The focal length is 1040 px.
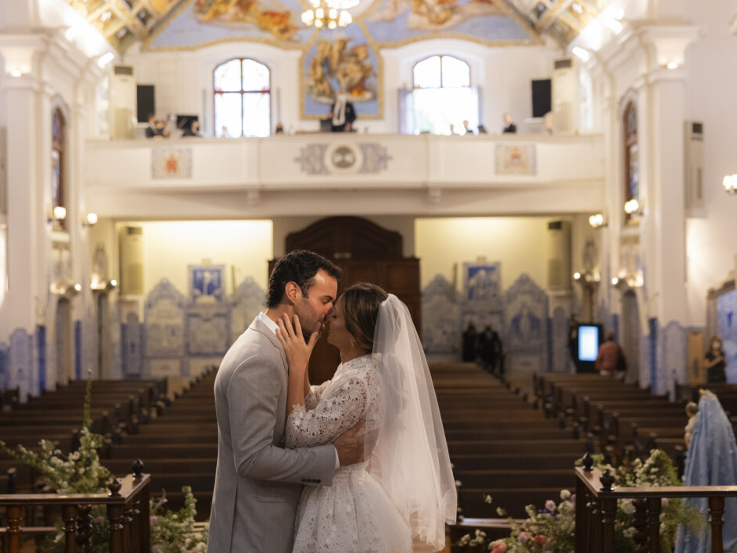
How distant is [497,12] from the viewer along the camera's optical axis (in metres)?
23.0

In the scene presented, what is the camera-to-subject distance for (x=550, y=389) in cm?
1733

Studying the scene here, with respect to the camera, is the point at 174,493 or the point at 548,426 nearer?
the point at 174,493

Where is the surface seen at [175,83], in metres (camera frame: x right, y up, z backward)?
(-4.27, 4.25, -22.87)

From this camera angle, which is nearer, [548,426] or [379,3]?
[548,426]

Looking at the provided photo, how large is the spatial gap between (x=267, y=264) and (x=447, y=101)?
5462 mm

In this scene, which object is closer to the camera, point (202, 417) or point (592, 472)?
point (592, 472)

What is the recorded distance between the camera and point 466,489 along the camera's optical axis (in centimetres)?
919

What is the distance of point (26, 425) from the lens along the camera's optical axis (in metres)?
13.0

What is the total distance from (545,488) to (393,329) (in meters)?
6.12

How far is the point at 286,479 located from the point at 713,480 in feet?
15.1

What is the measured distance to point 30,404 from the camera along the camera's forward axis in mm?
15745

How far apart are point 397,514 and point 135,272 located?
20.7 m

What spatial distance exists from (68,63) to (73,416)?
7.35 metres

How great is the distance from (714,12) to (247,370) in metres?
15.9

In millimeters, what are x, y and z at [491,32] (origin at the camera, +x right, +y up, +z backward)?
(2710, 5388, -23062)

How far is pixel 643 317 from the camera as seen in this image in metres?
17.9

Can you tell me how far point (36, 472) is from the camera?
35.7 ft

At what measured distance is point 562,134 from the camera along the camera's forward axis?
2025cm

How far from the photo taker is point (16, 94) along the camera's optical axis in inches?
666

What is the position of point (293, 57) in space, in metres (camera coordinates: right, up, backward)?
(-1.65, 4.86, -23.01)

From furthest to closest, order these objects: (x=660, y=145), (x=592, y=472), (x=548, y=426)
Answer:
(x=660, y=145)
(x=548, y=426)
(x=592, y=472)

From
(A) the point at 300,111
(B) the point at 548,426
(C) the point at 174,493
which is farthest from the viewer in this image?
(A) the point at 300,111
